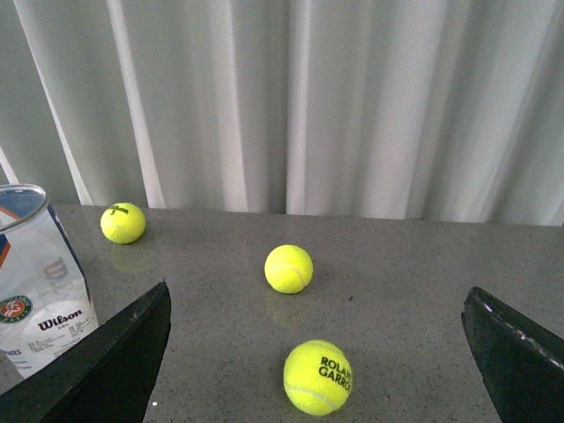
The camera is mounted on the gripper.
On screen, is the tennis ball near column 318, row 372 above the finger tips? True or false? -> False.
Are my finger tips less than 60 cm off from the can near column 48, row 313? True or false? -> true
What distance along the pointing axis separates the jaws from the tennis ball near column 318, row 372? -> Around 13.2 cm forward.
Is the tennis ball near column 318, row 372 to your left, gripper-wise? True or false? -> false
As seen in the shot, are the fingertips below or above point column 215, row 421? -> The fingertips appear above point column 215, row 421 in the shot.
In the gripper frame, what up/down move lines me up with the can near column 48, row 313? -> You'd move 12.6 cm down.
